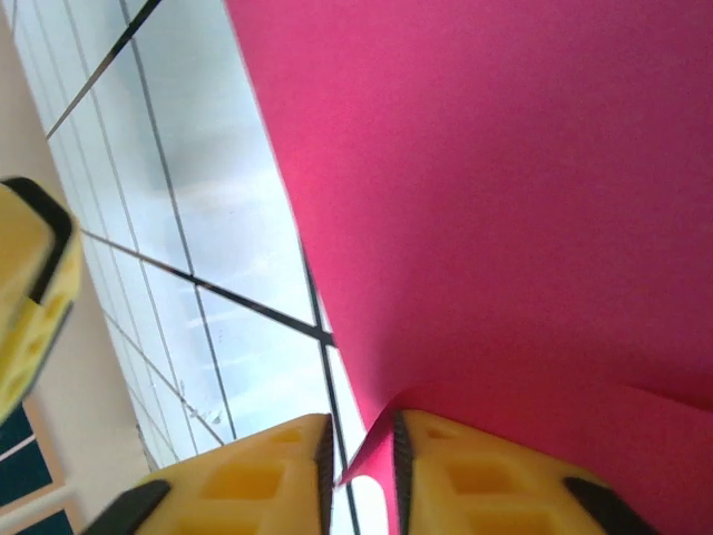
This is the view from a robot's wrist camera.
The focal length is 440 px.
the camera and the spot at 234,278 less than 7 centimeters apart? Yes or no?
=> No.
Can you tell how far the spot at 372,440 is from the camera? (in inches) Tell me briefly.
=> The camera sees the spot at 372,440 at a depth of 3.8 inches.
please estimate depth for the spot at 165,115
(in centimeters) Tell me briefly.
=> The depth of the spot at 165,115 is 16.2 centimeters.
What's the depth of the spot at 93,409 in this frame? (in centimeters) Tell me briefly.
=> The spot at 93,409 appears at a camera distance of 57.7 centimeters.
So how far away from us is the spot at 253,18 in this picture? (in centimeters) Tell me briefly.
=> In camera coordinates, the spot at 253,18 has a depth of 9.8 centimeters.
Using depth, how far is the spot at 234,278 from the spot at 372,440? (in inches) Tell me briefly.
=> From the spot at 234,278 to the spot at 372,440 it is 3.2 inches.
